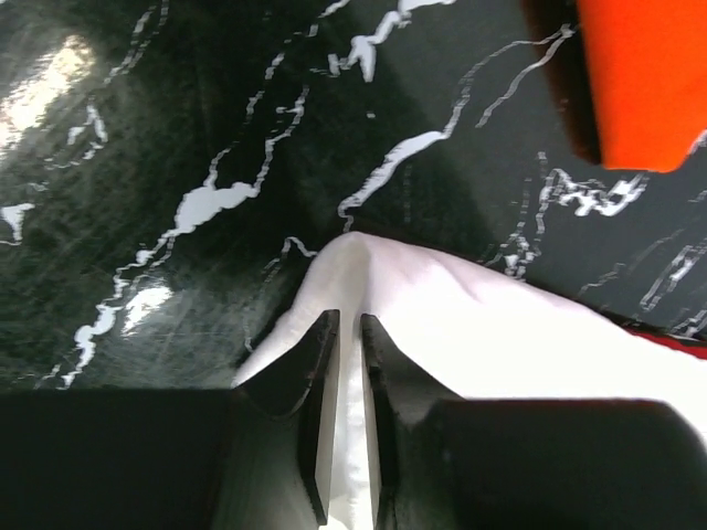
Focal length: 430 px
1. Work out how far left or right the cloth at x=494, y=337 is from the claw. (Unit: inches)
About 2.6 inches right, I think.
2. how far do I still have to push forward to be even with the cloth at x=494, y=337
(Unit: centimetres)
2.4 centimetres in the pointing direction.
